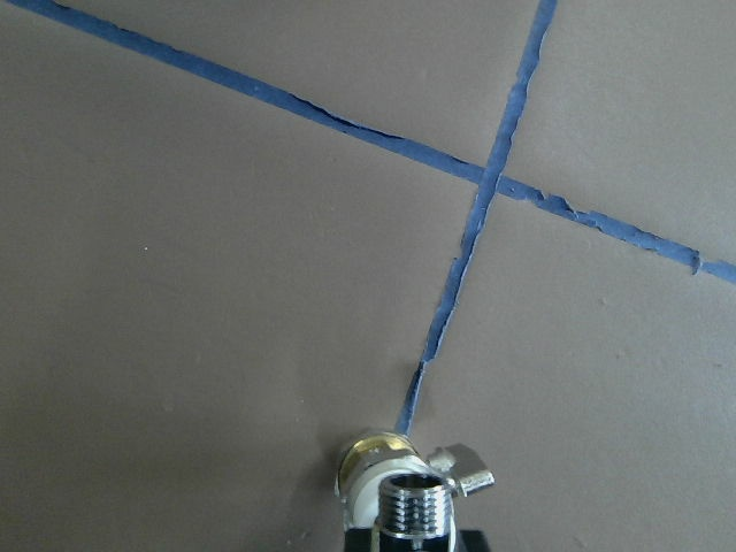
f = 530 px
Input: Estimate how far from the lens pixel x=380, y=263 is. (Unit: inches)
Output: approx. 11.1 inches
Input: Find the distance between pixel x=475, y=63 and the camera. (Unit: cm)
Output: approx. 29.9 centimetres
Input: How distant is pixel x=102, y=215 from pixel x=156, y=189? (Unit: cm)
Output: approx. 3.0 centimetres
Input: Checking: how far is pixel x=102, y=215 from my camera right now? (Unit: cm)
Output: approx. 27.2 centimetres
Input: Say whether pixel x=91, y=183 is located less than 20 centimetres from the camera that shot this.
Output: no
